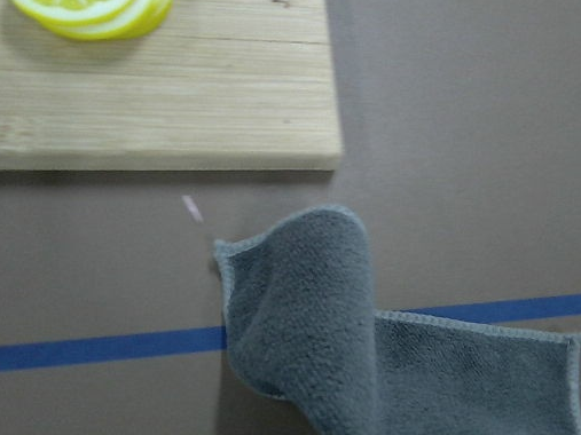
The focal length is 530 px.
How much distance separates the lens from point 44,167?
241 mm

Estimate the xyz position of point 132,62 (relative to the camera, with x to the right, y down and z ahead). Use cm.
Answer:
(-7.4, -7.3, 25.0)

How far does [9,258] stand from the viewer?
0.229 metres

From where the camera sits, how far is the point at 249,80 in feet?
0.840

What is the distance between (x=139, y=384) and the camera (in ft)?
0.721

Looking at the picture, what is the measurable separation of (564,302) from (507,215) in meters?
0.051

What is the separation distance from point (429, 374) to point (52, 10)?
9.06 inches

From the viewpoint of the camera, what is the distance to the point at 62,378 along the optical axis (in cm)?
21.6

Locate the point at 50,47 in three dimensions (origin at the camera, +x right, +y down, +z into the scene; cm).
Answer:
(-11.0, -7.8, 24.7)

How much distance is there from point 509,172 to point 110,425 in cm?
22.5

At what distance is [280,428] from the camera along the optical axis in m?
0.222

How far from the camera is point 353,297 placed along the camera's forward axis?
0.195m

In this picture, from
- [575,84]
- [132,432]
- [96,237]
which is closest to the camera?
[132,432]

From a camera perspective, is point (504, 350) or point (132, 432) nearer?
point (132, 432)

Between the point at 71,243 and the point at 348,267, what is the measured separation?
4.83 inches

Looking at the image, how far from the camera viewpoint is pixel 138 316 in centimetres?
22.8

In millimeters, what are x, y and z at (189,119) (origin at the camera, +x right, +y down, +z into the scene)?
(-46, -45, 245)

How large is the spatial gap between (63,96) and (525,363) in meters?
0.244

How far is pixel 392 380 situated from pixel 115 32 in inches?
7.79

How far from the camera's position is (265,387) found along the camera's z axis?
200 mm

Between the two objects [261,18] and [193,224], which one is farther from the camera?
[261,18]

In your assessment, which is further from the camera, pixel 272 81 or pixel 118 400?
pixel 272 81

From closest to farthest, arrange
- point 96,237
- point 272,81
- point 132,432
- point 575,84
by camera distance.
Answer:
point 132,432 < point 96,237 < point 272,81 < point 575,84
